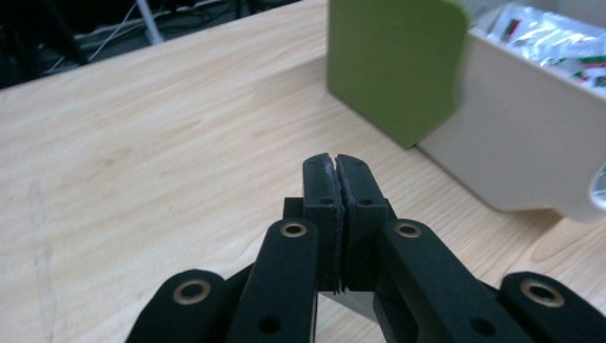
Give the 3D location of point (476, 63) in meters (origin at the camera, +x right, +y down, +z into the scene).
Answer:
(0.108, -0.068, 0.193)

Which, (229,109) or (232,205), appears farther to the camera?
(229,109)

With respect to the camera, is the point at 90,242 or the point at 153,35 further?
the point at 153,35

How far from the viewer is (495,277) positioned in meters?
0.206

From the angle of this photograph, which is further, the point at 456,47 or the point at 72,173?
the point at 72,173

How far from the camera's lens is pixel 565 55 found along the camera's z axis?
0.775ft

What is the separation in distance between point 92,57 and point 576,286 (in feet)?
6.696

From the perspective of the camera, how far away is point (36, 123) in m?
0.333

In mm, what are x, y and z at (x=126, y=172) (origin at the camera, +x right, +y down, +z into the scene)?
(-161, 0, 281)

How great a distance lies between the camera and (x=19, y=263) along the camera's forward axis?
227 millimetres

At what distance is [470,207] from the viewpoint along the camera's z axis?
0.241 m

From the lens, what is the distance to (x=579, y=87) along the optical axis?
6.02 inches

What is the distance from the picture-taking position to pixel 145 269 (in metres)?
0.220

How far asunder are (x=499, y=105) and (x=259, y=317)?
0.204m

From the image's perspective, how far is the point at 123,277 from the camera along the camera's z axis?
21.6cm

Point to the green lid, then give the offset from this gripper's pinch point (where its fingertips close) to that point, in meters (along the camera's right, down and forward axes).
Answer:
(389, 60), offset (0.059, -0.096, 0.133)

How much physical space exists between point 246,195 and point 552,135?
8.27 inches

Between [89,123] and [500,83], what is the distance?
37.6 cm
